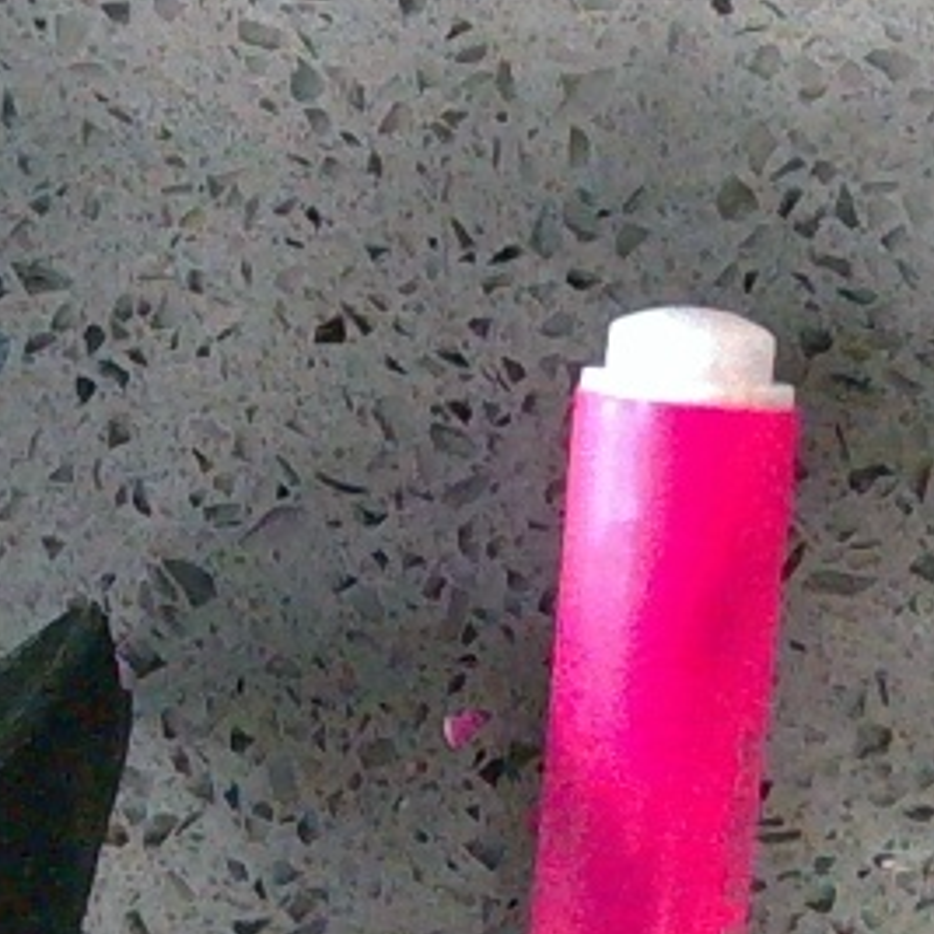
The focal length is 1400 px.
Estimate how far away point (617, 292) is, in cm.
10.3
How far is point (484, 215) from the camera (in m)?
0.103
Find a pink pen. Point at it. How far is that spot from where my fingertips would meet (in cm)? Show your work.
Where the fingertips would meet: pixel (665, 654), depth ~ 10.0 cm
Pink pen: pixel (680, 449), depth ~ 9.1 cm
Ahead = object depth - fingertip depth = 9.1 - 10.0 = -0.9 cm
Right of the fingertips ~ 0.0 cm
Down from the fingertips ~ -1.5 cm
Distance = sqrt(ahead**2 + right**2 + down**2) = sqrt((-0.9)**2 + 0.0**2 + (-1.5)**2) = 1.7 cm
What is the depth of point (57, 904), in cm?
9.0
